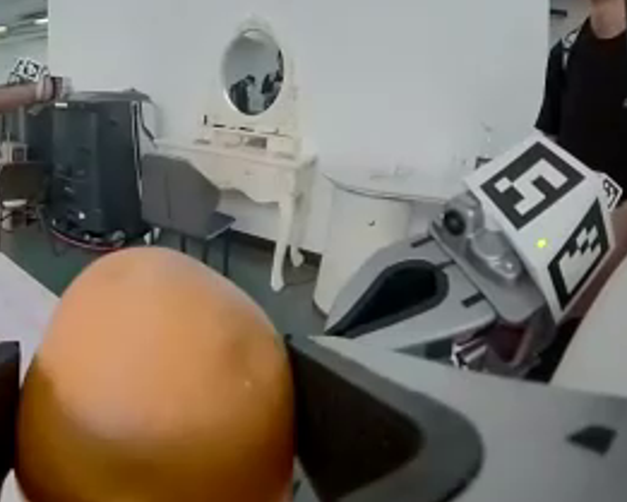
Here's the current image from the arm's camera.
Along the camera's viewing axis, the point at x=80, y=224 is two hundred nine centimetres out.
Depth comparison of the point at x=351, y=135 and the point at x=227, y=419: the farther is the point at x=351, y=135.
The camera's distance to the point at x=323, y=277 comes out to two hundred nine centimetres.
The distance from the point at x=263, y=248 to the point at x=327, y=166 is seventy-seven centimetres.
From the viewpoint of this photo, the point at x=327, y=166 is two hundred thirty-eight centimetres away.
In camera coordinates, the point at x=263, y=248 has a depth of two hundred seventy-two centimetres.
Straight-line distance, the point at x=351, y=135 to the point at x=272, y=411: two hundred thirty-three centimetres.
